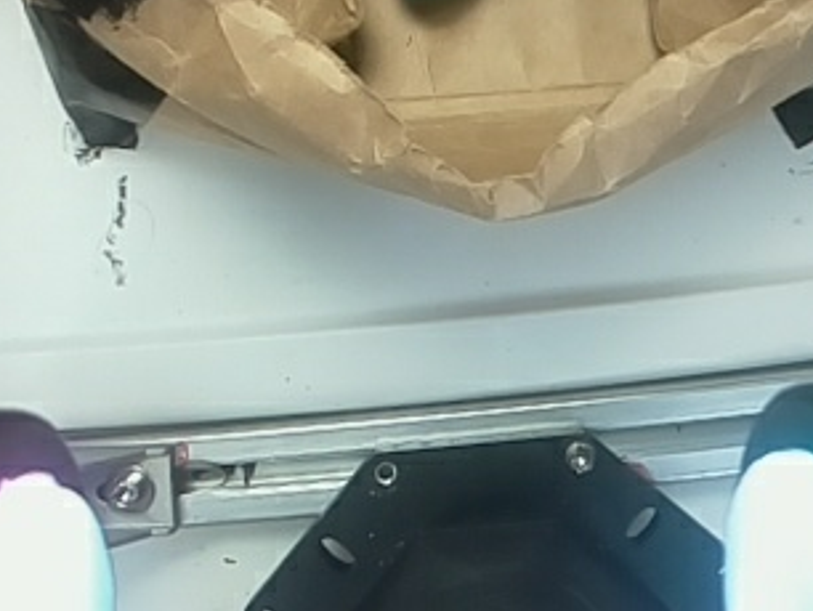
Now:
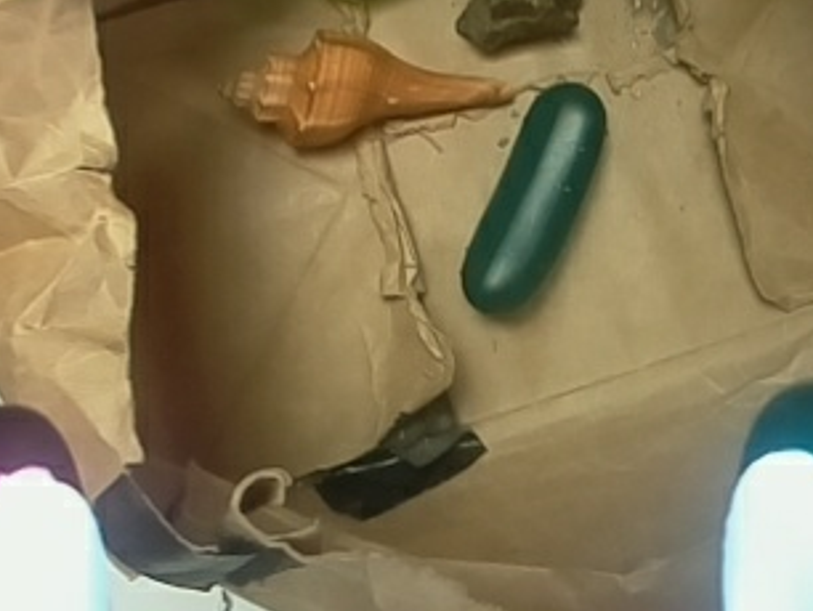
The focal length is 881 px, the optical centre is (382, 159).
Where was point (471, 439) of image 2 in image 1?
hidden
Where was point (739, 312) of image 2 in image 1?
[636, 61]
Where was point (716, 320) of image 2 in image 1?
[612, 63]
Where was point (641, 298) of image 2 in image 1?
[550, 30]
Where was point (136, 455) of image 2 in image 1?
out of view
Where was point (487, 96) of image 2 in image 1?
out of view
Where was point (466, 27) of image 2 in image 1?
out of view
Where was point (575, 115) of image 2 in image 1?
out of view
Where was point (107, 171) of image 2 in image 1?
out of view
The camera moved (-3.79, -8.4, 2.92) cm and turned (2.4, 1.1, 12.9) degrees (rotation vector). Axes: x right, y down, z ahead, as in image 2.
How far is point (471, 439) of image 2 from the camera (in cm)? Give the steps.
Same point in image 1: hidden, so can't triangulate
Estimated depth ≈ 25.2 cm
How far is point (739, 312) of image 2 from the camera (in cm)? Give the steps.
Same point in image 1: (636, 61)
Lens distortion: small
Without the rotation = (636, 61) rotated by (-2.4, -1.1, -12.9) degrees = (593, 47)
Parallax in y = 47 − 312 = -265 px
Pixels from centre = 47 − 159 = -112 px
Depth = (focal length × move down − pixels from centre × move ahead) / parallax = (881 × (-8.4) − (-112) × 2.92) / (-265) = (-7400.4 − (-327.04)) / (-265) = -7073.36 / (-265) = 26.7 cm
